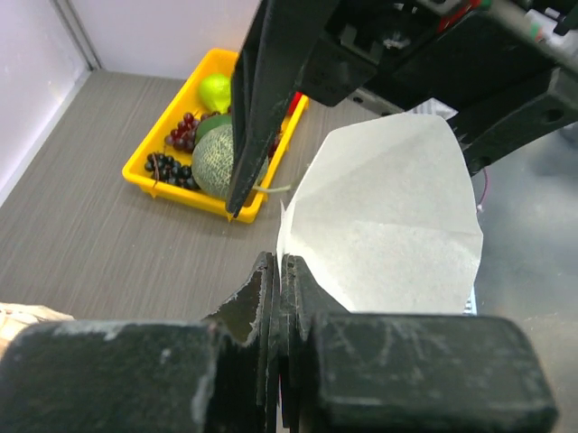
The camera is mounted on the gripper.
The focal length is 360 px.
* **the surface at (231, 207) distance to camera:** 17 cm
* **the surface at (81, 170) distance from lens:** 68 cm
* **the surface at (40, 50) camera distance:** 71 cm
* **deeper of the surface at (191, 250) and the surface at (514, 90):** the surface at (191, 250)
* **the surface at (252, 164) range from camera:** 16 cm
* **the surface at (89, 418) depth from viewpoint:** 3 cm
